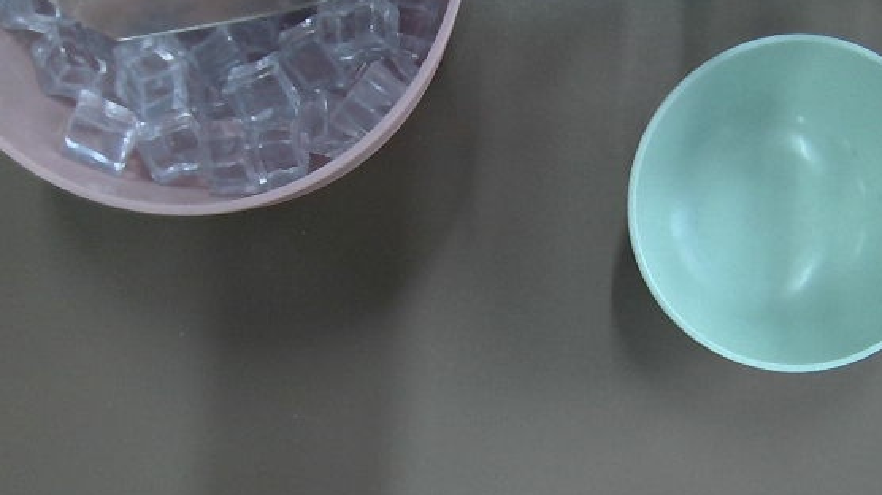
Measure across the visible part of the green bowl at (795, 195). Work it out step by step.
Actual span ≈ 13.5 cm
Edges: (796, 35), (796, 372)
Span in the image = 372 - 35 = 337 px
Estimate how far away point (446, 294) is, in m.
0.351
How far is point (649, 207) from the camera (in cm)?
31.1
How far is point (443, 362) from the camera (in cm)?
35.2
